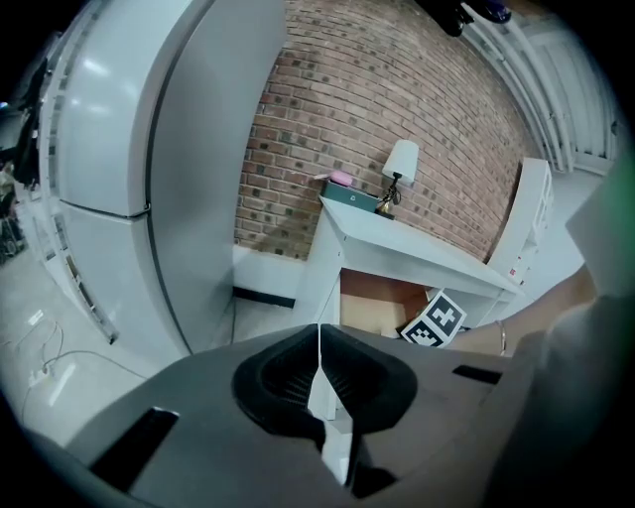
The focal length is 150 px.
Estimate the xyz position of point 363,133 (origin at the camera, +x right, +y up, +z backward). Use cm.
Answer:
(22.4, 62.8, -64.6)

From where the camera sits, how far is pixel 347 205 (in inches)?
23.68

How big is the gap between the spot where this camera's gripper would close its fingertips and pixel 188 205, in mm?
478

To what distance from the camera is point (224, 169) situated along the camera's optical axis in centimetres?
47.0

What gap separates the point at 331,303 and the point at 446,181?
1.139m

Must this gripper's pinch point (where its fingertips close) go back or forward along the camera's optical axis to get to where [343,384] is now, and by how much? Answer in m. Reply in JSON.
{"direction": "back", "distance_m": 0.041}

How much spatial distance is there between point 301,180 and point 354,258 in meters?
0.622

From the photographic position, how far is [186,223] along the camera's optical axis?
0.340 meters

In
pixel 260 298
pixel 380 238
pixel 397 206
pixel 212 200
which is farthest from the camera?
pixel 260 298

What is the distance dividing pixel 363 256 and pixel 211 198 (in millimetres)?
540

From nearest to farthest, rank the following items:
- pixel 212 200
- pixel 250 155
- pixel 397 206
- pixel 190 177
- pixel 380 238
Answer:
1. pixel 380 238
2. pixel 190 177
3. pixel 212 200
4. pixel 250 155
5. pixel 397 206

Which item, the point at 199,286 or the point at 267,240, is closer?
the point at 199,286

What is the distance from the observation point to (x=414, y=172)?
2.061ft

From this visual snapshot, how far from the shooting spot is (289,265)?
925 millimetres

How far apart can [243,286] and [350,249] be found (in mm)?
904

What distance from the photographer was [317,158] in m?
0.689

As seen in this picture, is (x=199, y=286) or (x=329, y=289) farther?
(x=199, y=286)

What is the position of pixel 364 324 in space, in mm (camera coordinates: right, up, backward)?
(122, -203, -387)

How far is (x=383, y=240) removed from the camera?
22.4 cm

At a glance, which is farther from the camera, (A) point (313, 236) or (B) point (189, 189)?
(A) point (313, 236)

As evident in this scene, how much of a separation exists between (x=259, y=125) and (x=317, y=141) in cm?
30.5

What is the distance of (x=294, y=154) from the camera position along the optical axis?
2.194 feet

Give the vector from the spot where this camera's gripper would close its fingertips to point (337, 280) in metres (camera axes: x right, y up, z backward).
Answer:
(0.028, -0.005, -0.205)

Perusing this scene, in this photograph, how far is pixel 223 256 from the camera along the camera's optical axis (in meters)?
0.682

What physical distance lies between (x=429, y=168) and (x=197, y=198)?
3.879ft

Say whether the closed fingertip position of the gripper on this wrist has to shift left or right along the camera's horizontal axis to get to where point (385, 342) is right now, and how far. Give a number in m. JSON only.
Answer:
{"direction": "right", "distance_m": 0.024}

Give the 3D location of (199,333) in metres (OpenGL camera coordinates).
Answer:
(-0.522, -0.350, -0.494)
